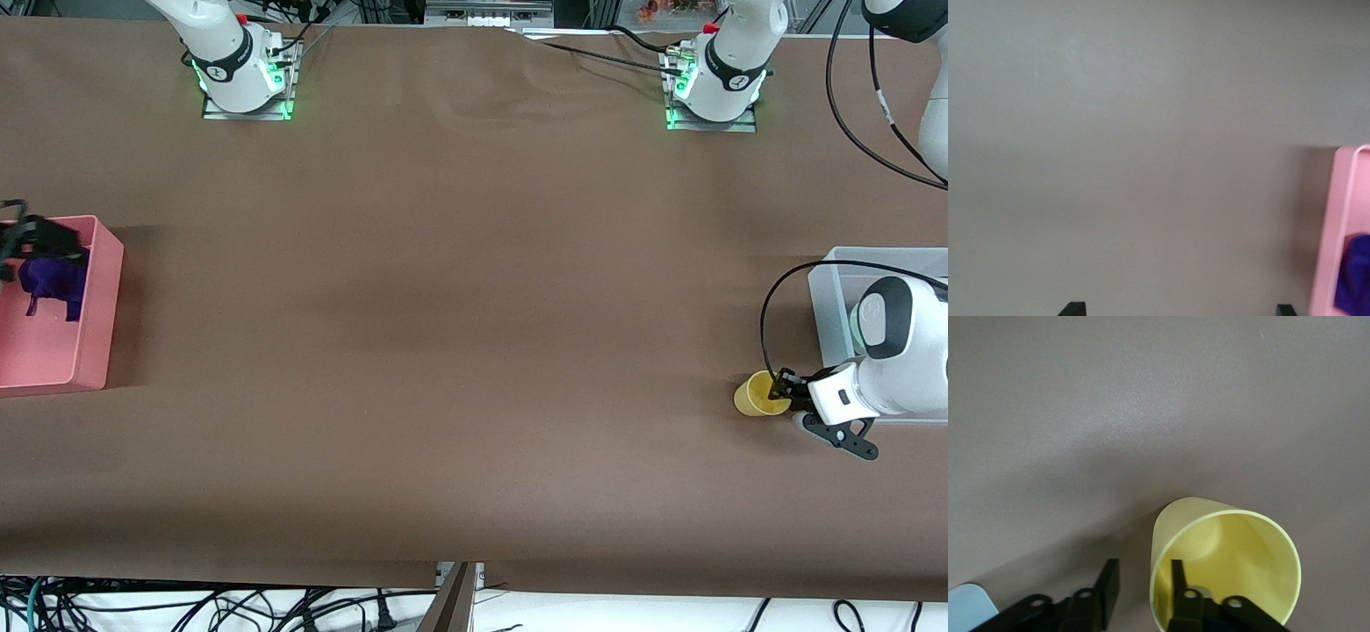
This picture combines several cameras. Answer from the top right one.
For alignment with the pink bin at pixel x=1325, y=244, the direction of travel is right.
The estimated depth of the pink bin at pixel x=1325, y=244 from the camera is 20.4 in.
